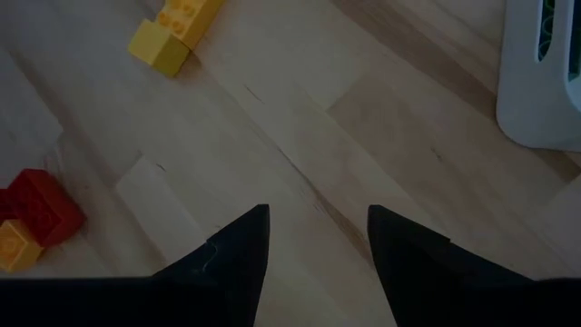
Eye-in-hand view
Would you agree or disagree that, from the camera's view, the small yellow cube at (x=21, y=250) is not on the gripper's left?
disagree
Pushing the red block at (x=47, y=210) leftward: does that bring it nearer the image centre?
no
If I widen the canvas only on the side where the small yellow cube at (x=21, y=250) lies relative to the gripper, do I extend the left or right edge?
left
